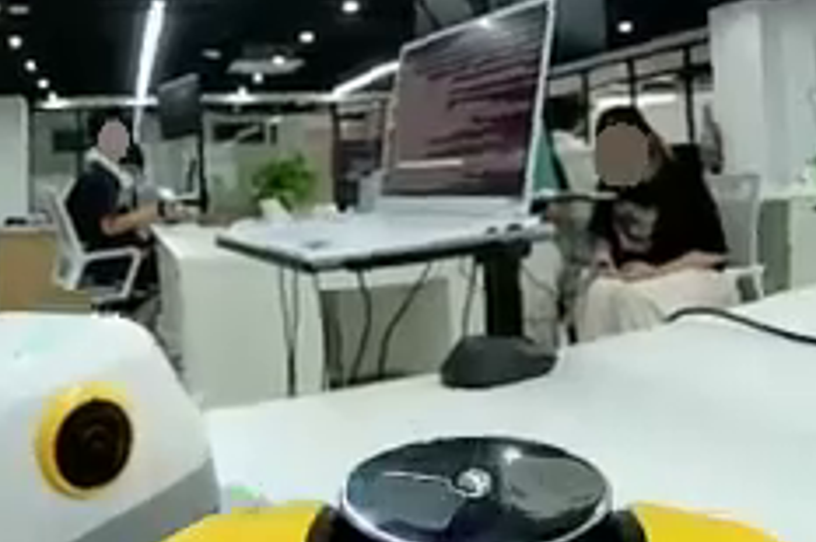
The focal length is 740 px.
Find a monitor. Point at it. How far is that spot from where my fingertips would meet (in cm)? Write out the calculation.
Where the fingertips would meet: at (536, 479), depth ≈ 12.8 cm
Monitor: at (471, 82), depth ≈ 87.7 cm
Ahead = object depth − fingertip depth = 87.7 − 12.8 = 74.9 cm
Right of the fingertips ≈ -1.6 cm
Down from the fingertips ≈ -17.0 cm
Total distance = √(ahead² + right² + down²) = √(74.9² + (-1.6)² + (-17.0)²) = 76.8 cm
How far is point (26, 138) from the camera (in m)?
5.53
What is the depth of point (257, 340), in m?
2.00
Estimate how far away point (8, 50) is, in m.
5.49
